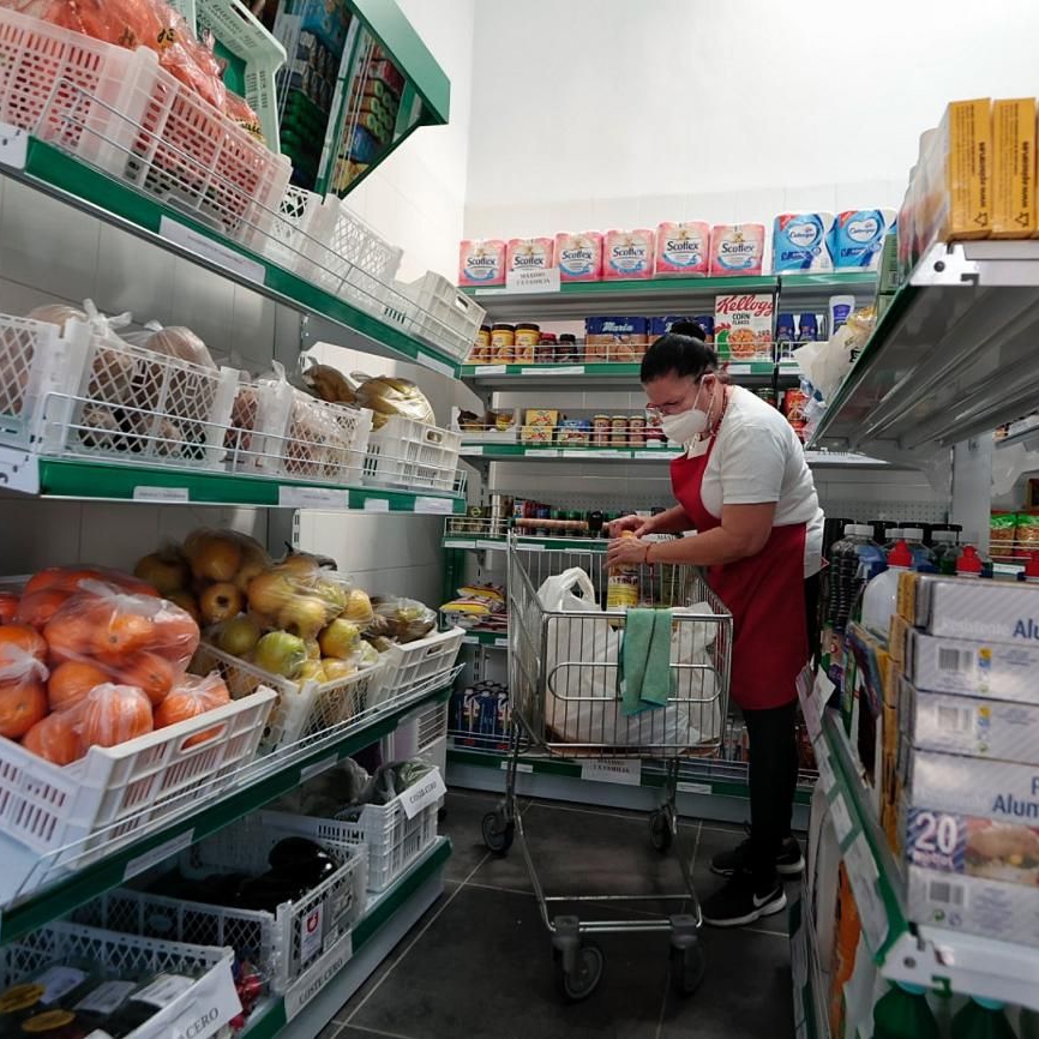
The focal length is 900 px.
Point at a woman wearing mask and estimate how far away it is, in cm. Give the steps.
Position in the image: (749, 581)
Opposite edges: (712, 347), (782, 908)
Span in pixels = √((782 - 712)² + (908 - 347)²) = 565 px
Real span ≈ 141.1 cm
Distance from the camera = focal length × real span / span in pixels = 900 × 141.1 / 565 = 224.8 cm
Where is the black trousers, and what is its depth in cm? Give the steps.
Position in the image: (775, 768)
Opposite edges: (757, 887), (810, 577)
Span in pixels = √((810 - 757)² + (887 - 577)²) = 314 px
Real span ≈ 77.6 cm
Distance from the camera = focal length × real span / span in pixels = 900 × 77.6 / 314 = 222.4 cm
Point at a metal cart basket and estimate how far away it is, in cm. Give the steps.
Position in the image: (607, 728)
Opposite edges: (595, 545), (595, 988)
Span in pixels = 988 - 545 = 443 px
Real span ≈ 95.3 cm
Distance from the camera = focal length × real span / span in pixels = 900 × 95.3 / 443 = 193.6 cm
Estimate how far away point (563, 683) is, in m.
1.951
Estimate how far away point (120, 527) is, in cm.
188.7
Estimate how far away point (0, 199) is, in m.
1.603
